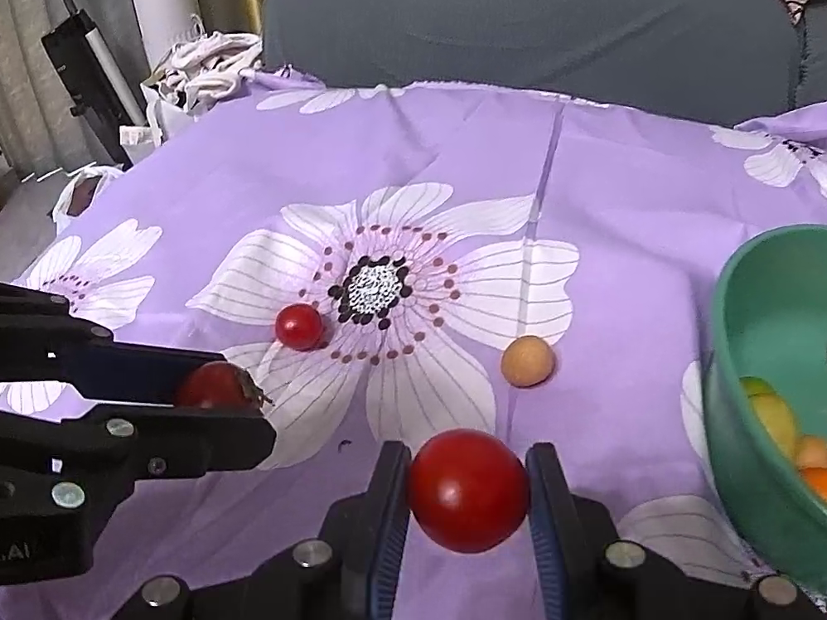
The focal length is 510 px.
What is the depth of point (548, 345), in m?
0.255
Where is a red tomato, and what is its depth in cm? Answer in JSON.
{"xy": [468, 489], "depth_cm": 10.4}
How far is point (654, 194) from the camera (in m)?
0.381
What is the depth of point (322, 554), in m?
0.076
